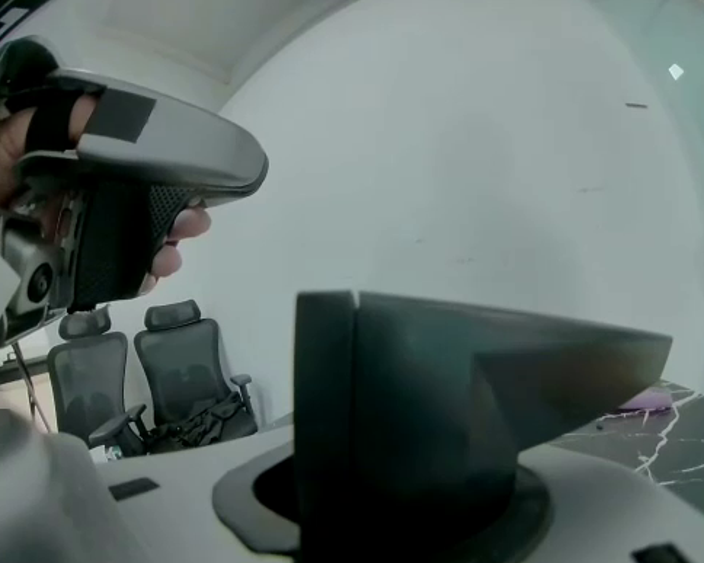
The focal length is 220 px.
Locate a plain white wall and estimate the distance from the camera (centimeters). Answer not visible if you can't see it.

x=492, y=163, 50.2 centimeters

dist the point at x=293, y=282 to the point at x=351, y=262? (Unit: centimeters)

29.2 centimeters

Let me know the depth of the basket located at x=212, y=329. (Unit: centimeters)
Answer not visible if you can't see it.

not visible

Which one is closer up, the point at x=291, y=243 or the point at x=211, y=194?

the point at x=211, y=194

